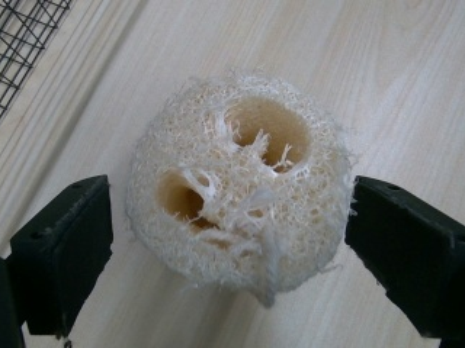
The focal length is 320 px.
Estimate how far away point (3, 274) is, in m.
0.06
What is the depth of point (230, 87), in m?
0.09
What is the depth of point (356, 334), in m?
0.15
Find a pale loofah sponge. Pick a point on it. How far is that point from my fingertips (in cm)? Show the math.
Where the fingertips would meet: at (228, 195), depth ≈ 11.4 cm
Pale loofah sponge: at (239, 192), depth ≈ 8.2 cm
Forward = object depth - fingertip depth = 8.2 - 11.4 = -3.2 cm
Right of the fingertips ≈ 0.0 cm
Down from the fingertips ≈ -0.3 cm
Distance = √(forward² + right² + down²) = √((-3.2)² + 0.0² + (-0.3)²) = 3.2 cm
